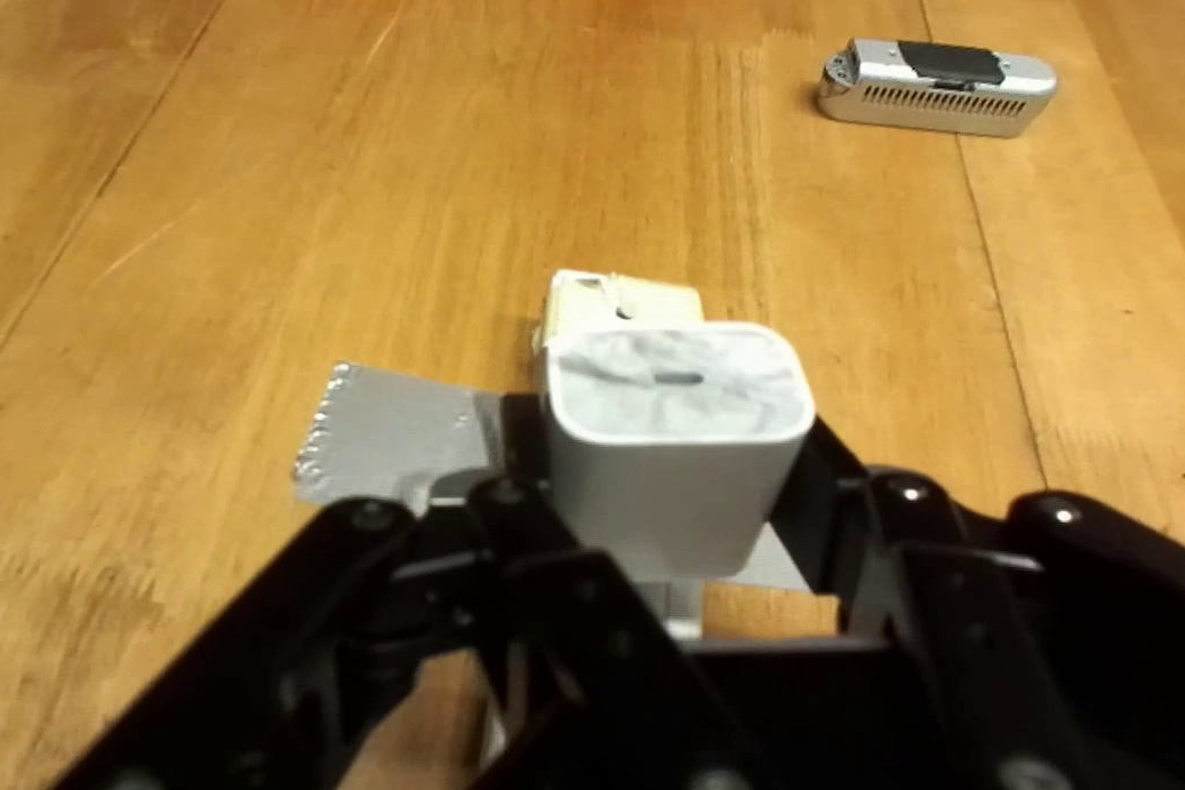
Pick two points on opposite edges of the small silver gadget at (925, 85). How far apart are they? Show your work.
Real span ≈ 8.8 cm
Edge pixels: (822, 75), (1052, 99)
Apparent span = √((1052 - 822)² + (99 - 75)²) = 231 px
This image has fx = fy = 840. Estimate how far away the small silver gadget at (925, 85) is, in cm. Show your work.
Distance = focal length × real span / apparent span = 840 × 8.8 / 231 = 32.0 cm
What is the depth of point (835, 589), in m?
0.139
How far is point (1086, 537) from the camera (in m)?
0.118
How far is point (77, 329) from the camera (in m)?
0.250
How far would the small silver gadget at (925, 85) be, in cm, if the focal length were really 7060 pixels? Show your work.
Distance = focal length × real span / apparent span = 7060 × 8.8 / 231 = 269.0 cm
